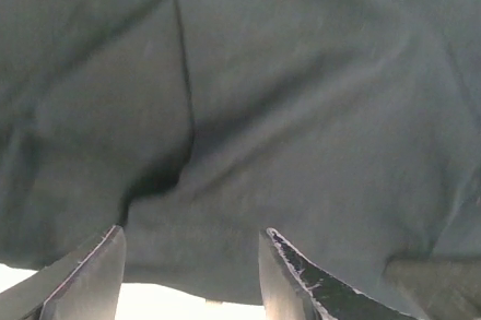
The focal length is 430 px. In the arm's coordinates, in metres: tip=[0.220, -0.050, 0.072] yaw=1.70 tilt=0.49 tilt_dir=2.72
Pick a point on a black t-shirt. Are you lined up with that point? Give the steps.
Black t-shirt: pixel (192, 73)
Going straight down, the gripper lands at: (159, 163)
Error right in the image ≈ 0.016 m
Error up in the image ≈ 0.041 m
Image right, in the arm's axes = (cos(yaw), sin(yaw)) = (cos(1.70), sin(1.70)) = (-0.129, 0.992)
Image up, in the arm's axes = (-sin(yaw), cos(yaw)) = (-0.992, -0.129)
Move = error right × image right + error up × image up = 0.016 × (-0.129, 0.992) + 0.041 × (-0.992, -0.129) = (-0.043, 0.011) m
Target = tip + move = (0.220, -0.050) + (-0.043, 0.011) = (0.177, -0.039) m
Length of the move = √((-0.043)² + 0.011²) = 0.044 m
Lined up (within 0.02 m)? 0.044 ≥ 0.02, so no
